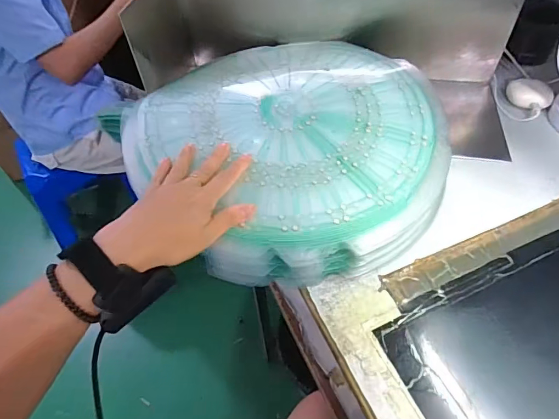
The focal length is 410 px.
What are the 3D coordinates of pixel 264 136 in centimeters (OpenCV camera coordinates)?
(-1.7, -8.3, 46.0)

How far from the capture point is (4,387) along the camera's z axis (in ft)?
0.93

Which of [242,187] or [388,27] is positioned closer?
[242,187]

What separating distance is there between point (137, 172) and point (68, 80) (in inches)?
20.29

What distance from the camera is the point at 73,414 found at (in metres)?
1.00

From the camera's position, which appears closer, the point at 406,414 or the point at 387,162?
the point at 406,414

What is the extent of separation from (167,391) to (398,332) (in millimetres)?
941

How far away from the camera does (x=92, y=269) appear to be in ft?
1.03

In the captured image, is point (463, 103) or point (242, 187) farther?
point (463, 103)

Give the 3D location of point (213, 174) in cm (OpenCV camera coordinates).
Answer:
(-6.7, -3.6, 42.0)

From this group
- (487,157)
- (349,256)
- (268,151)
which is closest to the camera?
(349,256)

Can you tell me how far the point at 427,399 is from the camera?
349 mm

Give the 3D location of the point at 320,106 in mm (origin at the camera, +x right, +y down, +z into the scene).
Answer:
(49, -124, 487)

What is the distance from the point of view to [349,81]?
514mm

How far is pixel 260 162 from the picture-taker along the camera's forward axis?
0.44 m

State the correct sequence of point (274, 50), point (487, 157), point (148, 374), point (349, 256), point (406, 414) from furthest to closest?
point (148, 374) → point (274, 50) → point (487, 157) → point (349, 256) → point (406, 414)

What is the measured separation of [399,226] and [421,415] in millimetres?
166

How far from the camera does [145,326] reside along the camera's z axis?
3.771ft

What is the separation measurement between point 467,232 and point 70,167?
967 mm

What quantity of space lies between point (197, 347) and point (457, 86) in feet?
3.15

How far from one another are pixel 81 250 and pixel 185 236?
0.267 ft

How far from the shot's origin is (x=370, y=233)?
15.62 inches

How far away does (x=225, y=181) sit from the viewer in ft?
1.37
